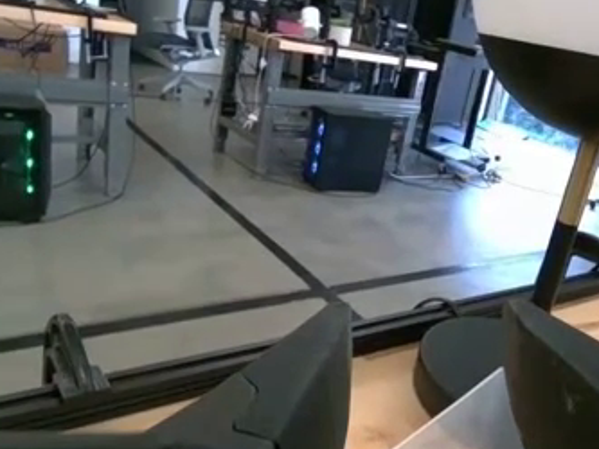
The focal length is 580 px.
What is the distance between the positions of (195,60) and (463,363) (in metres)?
4.833

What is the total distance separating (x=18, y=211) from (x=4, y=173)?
0.170 metres

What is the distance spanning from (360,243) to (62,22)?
1617 mm

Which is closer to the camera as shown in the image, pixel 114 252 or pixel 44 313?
pixel 44 313

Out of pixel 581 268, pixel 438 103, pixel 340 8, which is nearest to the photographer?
pixel 581 268

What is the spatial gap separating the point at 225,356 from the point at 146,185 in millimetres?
2994

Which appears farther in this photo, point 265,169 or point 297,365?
point 265,169

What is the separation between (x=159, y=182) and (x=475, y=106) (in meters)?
2.669

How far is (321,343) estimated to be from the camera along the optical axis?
8.5 cm

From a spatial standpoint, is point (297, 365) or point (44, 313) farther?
point (44, 313)

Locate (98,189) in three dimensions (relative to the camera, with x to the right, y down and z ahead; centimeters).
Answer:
(-100.4, -17.8, 311.2)

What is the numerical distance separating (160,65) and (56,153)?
7.566 ft

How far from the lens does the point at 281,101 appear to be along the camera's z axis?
352.8cm

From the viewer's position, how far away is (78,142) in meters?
3.196

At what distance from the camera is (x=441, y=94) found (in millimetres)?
4580

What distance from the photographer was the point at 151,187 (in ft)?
10.713

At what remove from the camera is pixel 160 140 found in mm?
4155

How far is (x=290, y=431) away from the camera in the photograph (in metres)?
0.062

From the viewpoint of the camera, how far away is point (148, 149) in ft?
12.763

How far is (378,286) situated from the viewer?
100.43 inches

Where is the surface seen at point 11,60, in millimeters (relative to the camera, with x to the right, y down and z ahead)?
(-1395, -809, 3064)

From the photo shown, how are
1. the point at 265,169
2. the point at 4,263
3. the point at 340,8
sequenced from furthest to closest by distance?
the point at 265,169 > the point at 340,8 > the point at 4,263

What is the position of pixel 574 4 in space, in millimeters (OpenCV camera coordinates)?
(133, -107, 267)
